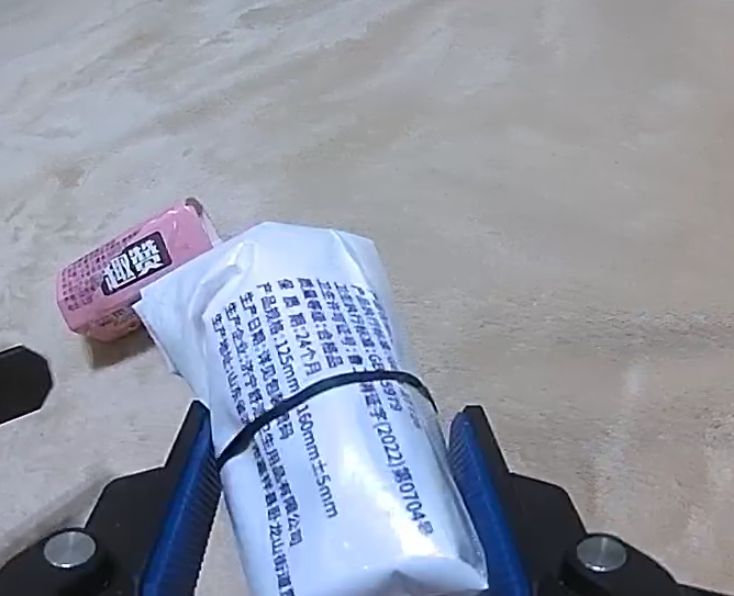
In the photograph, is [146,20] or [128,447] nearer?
[128,447]

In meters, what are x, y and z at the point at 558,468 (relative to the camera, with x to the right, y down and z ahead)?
(0.053, 0.047, 0.176)

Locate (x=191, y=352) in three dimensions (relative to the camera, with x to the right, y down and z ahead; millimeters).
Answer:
(-30, 10, 115)

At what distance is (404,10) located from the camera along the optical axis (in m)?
0.363

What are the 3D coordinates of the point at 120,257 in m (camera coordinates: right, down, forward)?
(-0.089, -0.014, 0.232)

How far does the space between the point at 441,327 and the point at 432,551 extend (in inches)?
5.25

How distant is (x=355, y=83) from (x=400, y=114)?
4.0 cm

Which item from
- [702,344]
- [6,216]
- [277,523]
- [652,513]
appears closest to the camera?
[277,523]

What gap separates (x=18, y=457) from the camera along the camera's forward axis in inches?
8.49

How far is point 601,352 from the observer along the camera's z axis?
0.195 m

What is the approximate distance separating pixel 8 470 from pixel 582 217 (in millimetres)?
225

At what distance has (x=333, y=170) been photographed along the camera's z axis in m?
0.277

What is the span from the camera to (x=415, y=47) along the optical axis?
332mm

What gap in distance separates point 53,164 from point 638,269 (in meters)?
0.302

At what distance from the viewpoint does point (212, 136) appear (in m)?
0.317

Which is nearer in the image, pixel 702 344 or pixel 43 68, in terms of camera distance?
pixel 702 344

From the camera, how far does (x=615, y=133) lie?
10.23 inches

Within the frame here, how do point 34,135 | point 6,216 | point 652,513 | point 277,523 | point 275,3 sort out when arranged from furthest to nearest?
point 275,3 → point 34,135 → point 6,216 → point 652,513 → point 277,523

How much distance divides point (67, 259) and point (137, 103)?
0.402 feet

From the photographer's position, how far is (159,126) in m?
0.336

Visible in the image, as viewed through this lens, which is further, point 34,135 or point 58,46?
point 58,46

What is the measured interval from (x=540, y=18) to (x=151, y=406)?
27.2cm

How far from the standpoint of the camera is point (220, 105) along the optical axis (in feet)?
1.096
